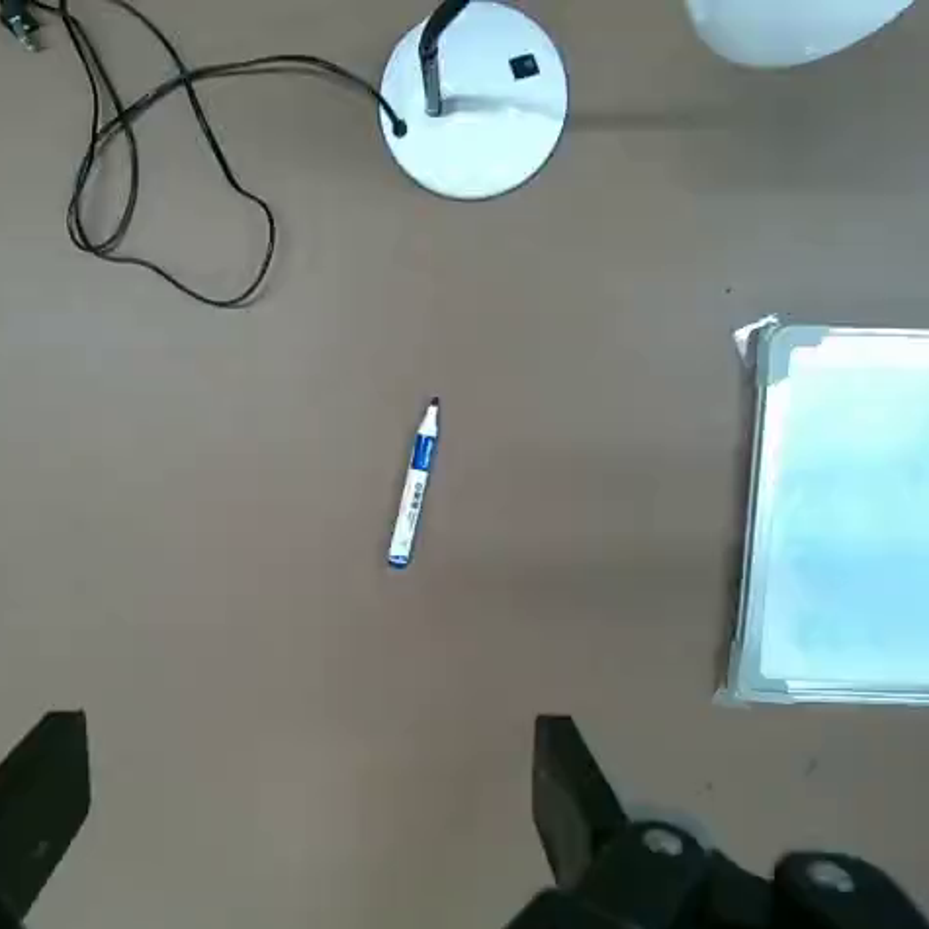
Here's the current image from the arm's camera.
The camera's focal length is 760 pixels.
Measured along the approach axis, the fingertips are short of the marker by 17.4 inches.
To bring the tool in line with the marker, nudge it right.
